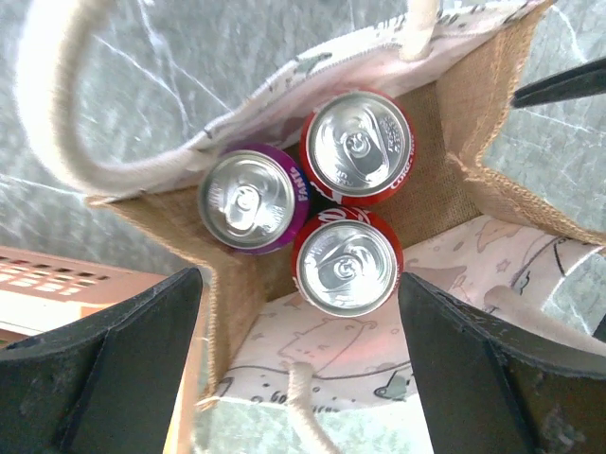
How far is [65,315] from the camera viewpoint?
304mm

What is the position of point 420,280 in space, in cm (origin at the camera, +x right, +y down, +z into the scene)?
(4.3, 1.8, 13.4)

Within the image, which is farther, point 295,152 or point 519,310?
point 295,152

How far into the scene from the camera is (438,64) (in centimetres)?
21.5

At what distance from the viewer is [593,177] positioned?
28.8 centimetres

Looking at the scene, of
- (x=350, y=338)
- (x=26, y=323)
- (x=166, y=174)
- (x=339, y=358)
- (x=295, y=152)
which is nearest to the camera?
(x=166, y=174)

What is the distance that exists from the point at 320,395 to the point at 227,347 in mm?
55

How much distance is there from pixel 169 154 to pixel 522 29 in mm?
151

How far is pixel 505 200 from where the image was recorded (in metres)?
0.187

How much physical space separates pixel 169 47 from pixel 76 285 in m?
0.209

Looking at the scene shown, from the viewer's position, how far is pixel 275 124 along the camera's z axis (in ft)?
0.738

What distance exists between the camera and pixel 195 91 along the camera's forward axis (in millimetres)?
313

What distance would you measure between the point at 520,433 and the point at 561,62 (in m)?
0.312

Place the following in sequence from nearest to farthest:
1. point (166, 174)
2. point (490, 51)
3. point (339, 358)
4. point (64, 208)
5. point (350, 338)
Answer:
point (166, 174), point (490, 51), point (339, 358), point (350, 338), point (64, 208)

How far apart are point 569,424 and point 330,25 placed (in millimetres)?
309

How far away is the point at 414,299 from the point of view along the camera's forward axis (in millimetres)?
129

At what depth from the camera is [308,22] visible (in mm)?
297

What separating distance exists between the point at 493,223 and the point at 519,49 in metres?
0.127

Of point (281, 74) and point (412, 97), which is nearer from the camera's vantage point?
point (281, 74)

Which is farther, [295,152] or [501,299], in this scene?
[295,152]

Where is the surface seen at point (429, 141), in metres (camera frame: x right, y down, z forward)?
(0.102, -0.070, 0.295)

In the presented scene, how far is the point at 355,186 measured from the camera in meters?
0.195

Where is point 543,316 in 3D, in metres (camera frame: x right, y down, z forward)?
(0.102, 0.037, 0.154)
